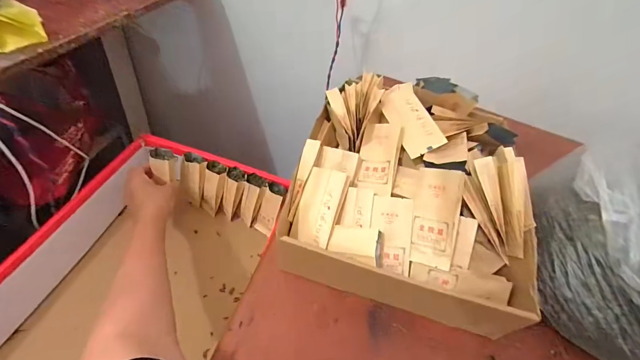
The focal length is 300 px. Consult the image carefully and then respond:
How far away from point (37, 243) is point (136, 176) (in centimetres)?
15.8

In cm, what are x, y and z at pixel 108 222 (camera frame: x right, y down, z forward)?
(-37.8, 7.5, 53.5)

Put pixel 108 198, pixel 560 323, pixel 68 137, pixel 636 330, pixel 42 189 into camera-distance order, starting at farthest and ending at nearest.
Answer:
pixel 68 137 > pixel 42 189 > pixel 108 198 > pixel 560 323 > pixel 636 330

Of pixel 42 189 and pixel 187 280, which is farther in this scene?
pixel 42 189

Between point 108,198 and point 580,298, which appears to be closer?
point 580,298

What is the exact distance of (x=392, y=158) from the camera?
1.274ft

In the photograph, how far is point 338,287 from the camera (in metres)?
0.368

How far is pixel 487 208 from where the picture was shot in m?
0.351

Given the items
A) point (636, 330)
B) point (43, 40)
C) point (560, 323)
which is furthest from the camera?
point (43, 40)

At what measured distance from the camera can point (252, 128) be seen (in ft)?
3.088

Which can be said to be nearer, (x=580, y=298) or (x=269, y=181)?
(x=580, y=298)

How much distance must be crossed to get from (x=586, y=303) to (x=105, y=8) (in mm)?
800

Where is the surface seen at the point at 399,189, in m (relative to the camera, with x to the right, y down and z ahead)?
(0.099, 0.012, 0.376)

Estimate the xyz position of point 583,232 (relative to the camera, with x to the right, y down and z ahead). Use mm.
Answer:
(300, 60, 341)

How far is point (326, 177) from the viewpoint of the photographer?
0.365 meters

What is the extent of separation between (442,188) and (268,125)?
70.1 cm

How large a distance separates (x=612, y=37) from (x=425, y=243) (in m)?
0.662

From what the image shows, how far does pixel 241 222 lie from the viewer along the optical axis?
60.0 cm

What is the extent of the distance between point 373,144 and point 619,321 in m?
0.324

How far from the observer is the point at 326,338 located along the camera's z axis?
33.6cm

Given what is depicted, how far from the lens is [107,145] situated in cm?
83.7

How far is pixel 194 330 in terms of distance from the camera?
46.4 cm

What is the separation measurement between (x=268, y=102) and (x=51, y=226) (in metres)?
0.602
